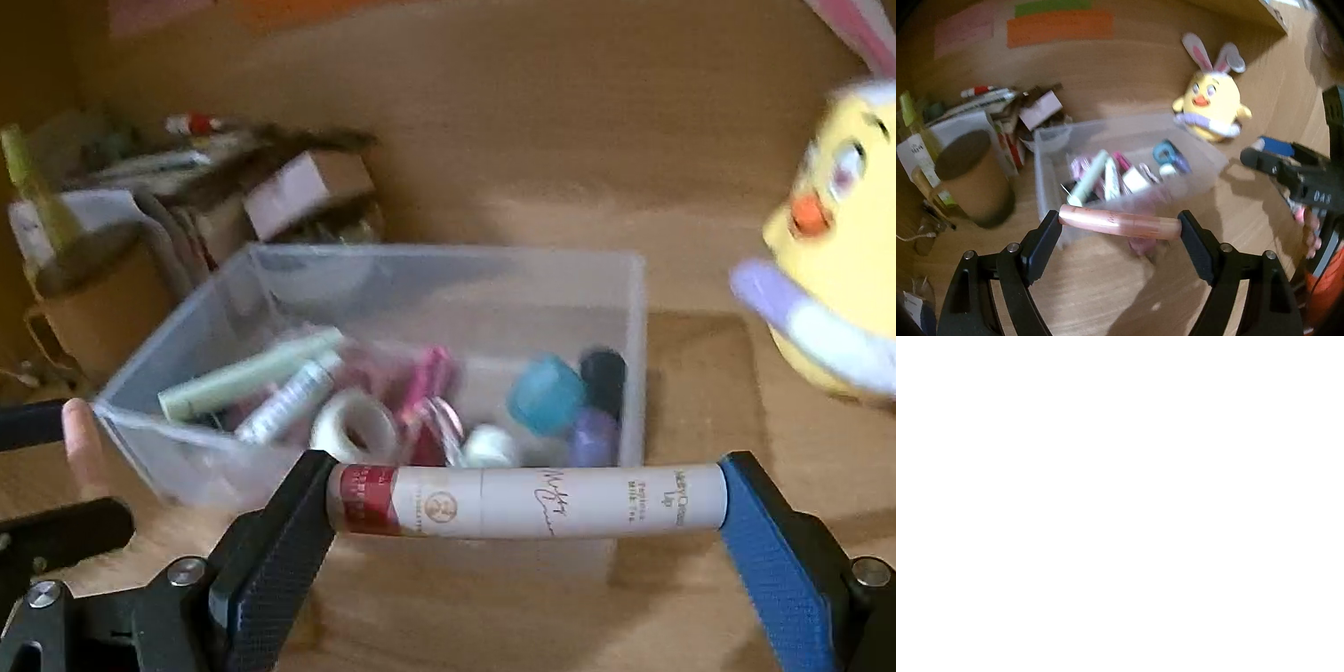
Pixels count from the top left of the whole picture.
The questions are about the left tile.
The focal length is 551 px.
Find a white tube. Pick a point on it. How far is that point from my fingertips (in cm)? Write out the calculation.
Where the fingertips would meet: pixel (530, 469), depth ≈ 12.9 cm
White tube: pixel (525, 500), depth ≈ 10.8 cm
Ahead = object depth − fingertip depth = 10.8 − 12.9 = -2.1 cm
Right of the fingertips ≈ -0.1 cm
Down from the fingertips ≈ 0.1 cm
Distance = √(ahead² + right² + down²) = √((-2.1)² + (-0.1)² + 0.1²) = 2.1 cm
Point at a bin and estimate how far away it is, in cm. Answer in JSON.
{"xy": [393, 270], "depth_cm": 32.3}
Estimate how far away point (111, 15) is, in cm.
35.5
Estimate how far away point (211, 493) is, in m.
0.238
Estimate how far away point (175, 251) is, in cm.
33.3
